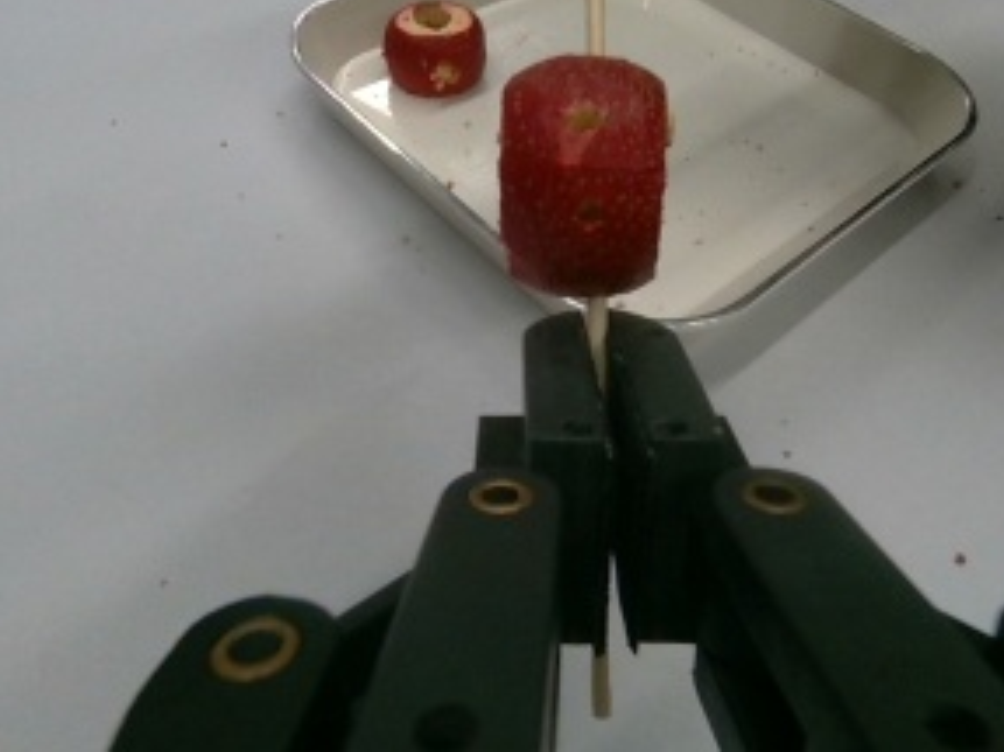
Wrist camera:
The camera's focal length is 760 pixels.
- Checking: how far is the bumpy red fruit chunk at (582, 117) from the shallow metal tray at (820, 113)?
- 7.0 in
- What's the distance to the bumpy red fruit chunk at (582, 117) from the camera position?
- 2.9 in
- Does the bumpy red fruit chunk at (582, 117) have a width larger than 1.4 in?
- nope
